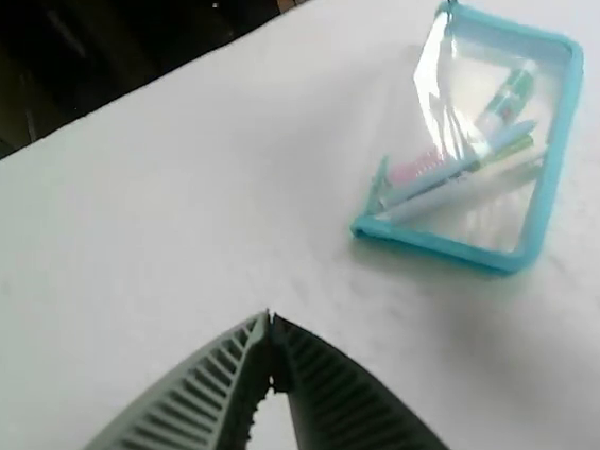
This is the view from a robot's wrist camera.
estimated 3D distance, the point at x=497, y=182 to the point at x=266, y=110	20.5 centimeters
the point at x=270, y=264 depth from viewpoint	35.7 centimeters
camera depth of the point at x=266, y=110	43.1 centimeters
